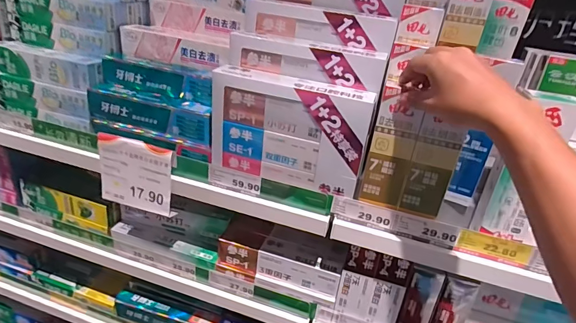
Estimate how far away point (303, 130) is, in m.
0.532
